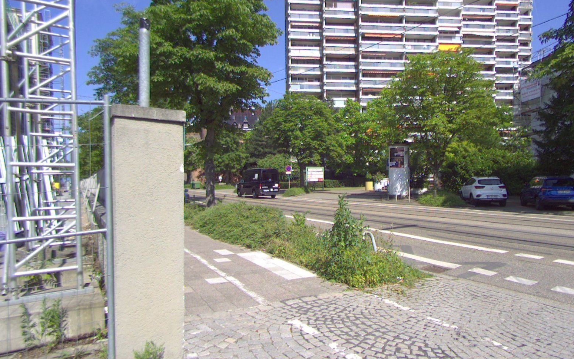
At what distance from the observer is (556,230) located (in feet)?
31.8

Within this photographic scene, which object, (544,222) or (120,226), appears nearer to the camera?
(120,226)

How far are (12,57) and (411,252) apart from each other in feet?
24.0

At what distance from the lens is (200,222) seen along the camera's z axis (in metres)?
11.7

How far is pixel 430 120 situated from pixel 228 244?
17.5 m

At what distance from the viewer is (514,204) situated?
18795 millimetres

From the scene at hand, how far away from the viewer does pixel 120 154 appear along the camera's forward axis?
264 centimetres

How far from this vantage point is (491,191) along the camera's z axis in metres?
19.1

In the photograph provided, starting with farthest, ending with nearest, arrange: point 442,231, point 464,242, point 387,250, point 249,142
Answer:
point 249,142
point 442,231
point 464,242
point 387,250

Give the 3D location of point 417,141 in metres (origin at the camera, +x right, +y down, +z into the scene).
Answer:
(9.08, -2.53, 24.86)

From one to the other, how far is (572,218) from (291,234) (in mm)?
10690

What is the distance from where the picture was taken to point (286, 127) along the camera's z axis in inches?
1543

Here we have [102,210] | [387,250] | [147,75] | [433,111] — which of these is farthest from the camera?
[433,111]

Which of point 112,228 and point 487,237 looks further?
point 487,237

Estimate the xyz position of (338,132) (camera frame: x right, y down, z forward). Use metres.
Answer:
(6.99, -5.97, 48.52)

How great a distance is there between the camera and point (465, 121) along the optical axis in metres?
23.6

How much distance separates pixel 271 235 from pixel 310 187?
36076 mm

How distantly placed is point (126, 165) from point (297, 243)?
5562 mm

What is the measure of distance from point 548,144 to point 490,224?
1427 cm

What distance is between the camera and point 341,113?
50419 millimetres

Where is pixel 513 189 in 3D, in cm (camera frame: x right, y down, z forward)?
(1553, 64, 2410)

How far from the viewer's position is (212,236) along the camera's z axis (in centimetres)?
975
